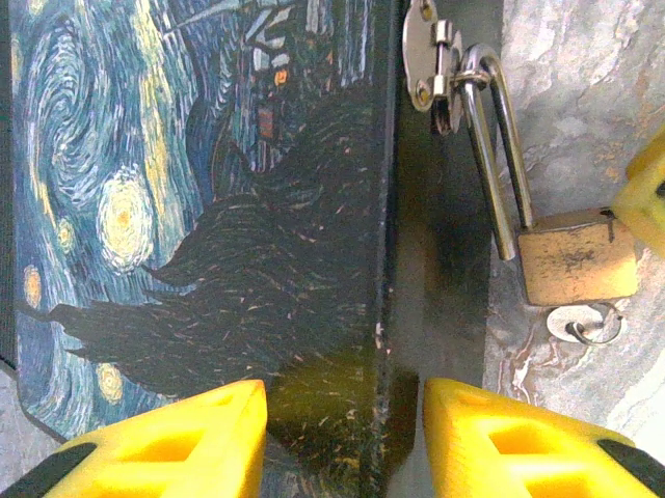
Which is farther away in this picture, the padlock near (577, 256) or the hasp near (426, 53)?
The padlock.
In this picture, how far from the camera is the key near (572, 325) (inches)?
5.2 inches.
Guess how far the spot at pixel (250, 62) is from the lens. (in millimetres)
90 millimetres.
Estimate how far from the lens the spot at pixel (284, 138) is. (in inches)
3.4 inches.
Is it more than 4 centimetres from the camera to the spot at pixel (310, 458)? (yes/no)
Yes.
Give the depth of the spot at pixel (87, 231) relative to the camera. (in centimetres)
13.6 centimetres.
